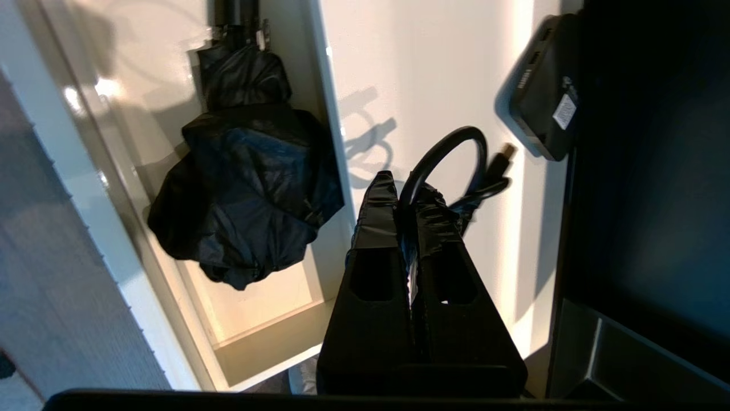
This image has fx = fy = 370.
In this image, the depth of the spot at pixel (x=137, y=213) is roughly 11.3in.
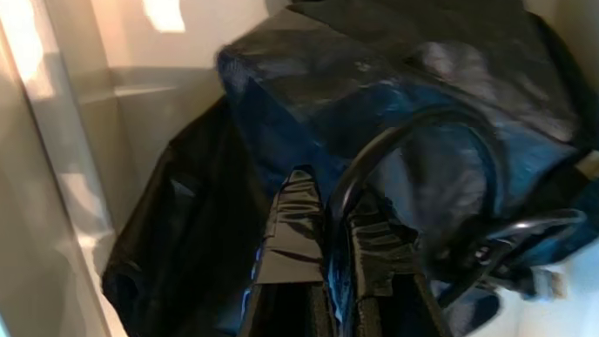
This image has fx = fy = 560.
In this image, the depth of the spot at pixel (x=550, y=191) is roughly 7.0in.
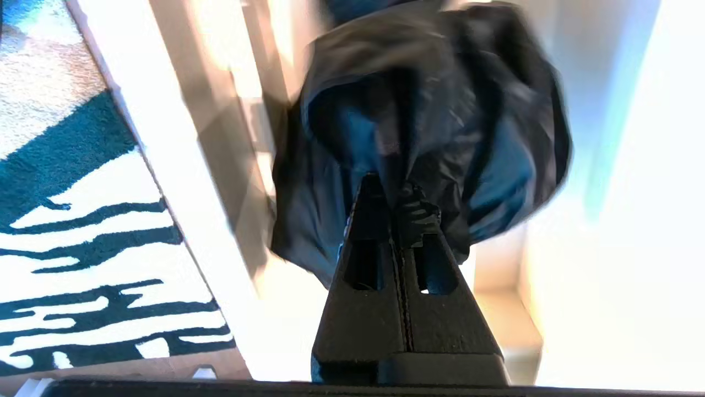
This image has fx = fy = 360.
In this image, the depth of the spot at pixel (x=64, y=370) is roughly 32.8in.
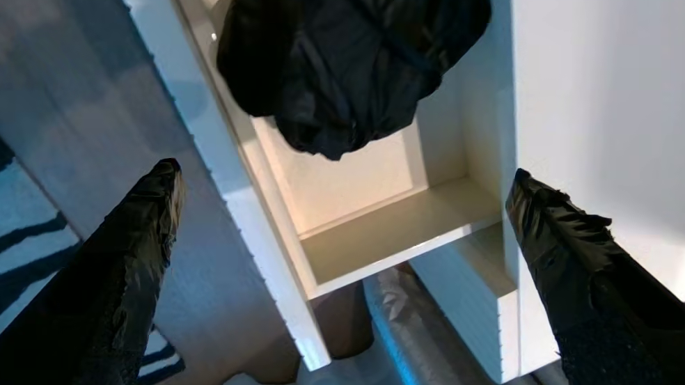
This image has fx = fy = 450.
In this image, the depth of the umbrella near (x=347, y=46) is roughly 10.5in.
